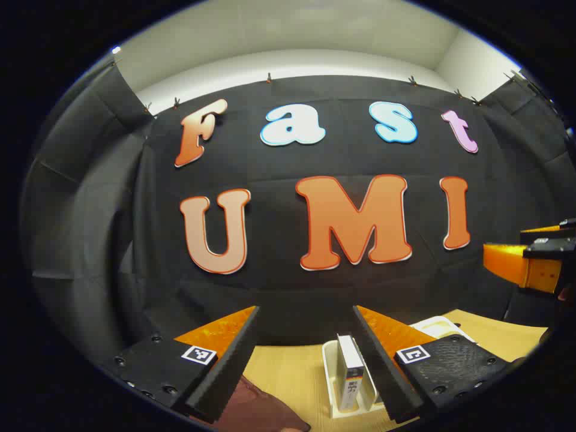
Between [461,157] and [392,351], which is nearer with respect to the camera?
[392,351]

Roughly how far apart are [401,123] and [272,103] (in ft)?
1.771

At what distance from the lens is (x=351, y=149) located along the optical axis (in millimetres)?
603

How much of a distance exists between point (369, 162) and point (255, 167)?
0.388 metres

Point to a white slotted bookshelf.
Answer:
(334, 393)

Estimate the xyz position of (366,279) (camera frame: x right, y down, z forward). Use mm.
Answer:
(256, 238, 559)

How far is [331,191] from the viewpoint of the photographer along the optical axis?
0.585 metres

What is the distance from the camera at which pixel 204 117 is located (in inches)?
28.50

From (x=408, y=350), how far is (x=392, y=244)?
1.854 feet

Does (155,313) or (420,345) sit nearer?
(420,345)

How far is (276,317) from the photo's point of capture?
0.589 m

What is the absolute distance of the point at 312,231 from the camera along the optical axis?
0.576m

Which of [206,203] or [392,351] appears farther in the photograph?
[206,203]

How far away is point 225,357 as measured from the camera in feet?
0.210

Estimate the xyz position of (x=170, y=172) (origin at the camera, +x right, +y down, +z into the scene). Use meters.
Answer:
(-0.517, -0.215, 0.705)

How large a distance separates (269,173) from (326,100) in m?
0.431

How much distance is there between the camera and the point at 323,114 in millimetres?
633

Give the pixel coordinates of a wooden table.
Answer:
[293,371]

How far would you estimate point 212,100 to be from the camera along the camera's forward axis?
0.739 metres

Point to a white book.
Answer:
(350, 369)
